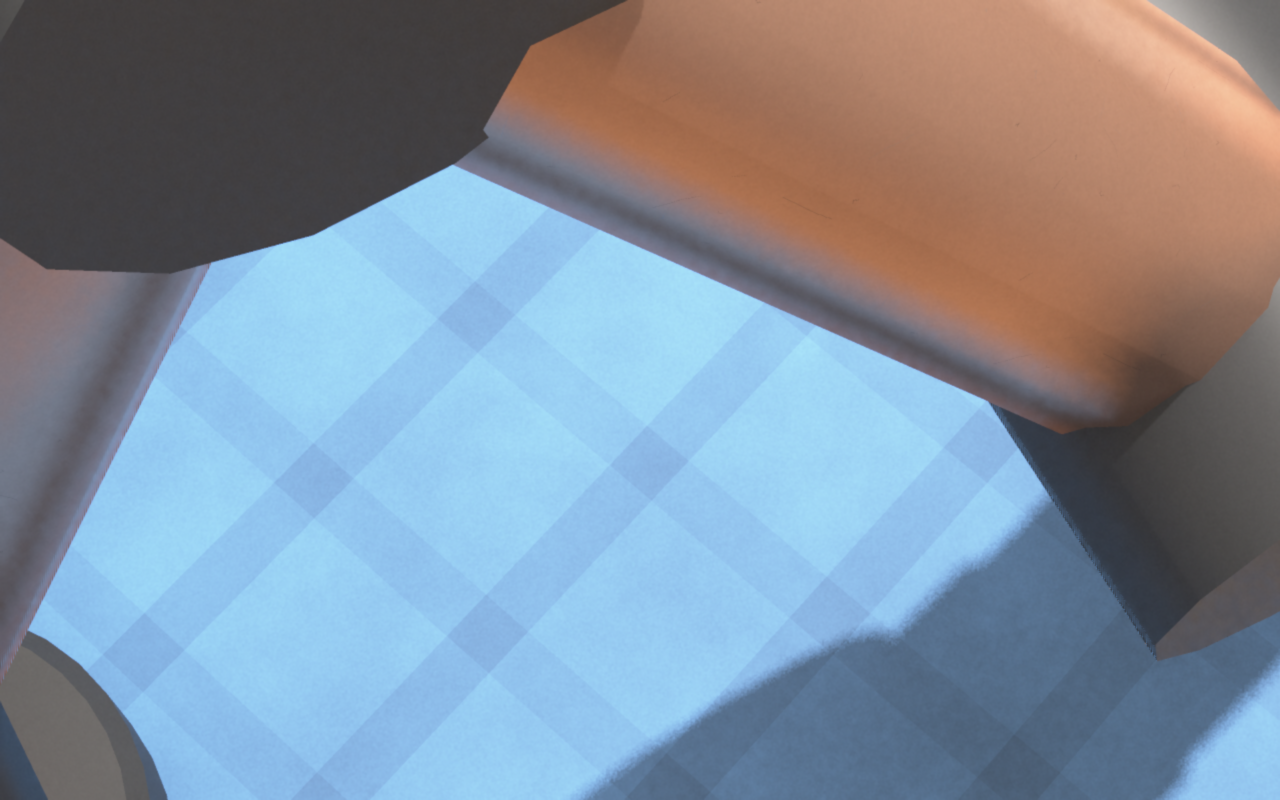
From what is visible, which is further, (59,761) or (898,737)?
(898,737)

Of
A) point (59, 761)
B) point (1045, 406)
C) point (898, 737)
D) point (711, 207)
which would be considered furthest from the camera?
point (898, 737)

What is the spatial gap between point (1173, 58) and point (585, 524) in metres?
0.261

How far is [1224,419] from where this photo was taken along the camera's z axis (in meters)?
0.347

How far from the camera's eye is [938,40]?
11.60 inches

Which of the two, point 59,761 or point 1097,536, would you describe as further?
point 59,761

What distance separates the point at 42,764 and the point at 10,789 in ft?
0.321

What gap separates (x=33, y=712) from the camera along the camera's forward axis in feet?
1.704

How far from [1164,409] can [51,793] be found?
0.854 ft

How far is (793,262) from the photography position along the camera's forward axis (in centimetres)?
30.7

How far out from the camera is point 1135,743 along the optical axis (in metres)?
0.552

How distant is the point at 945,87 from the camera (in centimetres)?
29.7

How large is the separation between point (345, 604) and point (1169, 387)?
25.8 centimetres

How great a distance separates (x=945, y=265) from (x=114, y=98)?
0.119 meters

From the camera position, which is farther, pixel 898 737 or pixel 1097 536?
pixel 898 737

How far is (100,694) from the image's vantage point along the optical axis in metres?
0.523

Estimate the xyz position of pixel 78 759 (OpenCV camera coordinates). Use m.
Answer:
(-0.113, 0.072, 0.516)

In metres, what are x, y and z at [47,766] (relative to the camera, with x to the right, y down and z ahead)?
(-0.119, 0.073, 0.515)

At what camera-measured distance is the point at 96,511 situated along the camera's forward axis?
0.571 metres

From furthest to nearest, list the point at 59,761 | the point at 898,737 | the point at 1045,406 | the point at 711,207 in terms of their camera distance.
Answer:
1. the point at 898,737
2. the point at 59,761
3. the point at 1045,406
4. the point at 711,207

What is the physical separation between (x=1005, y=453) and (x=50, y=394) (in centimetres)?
31.1

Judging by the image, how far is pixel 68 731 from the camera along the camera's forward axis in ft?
1.699

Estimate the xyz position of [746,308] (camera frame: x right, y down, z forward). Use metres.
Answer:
(0.024, -0.021, 0.588)
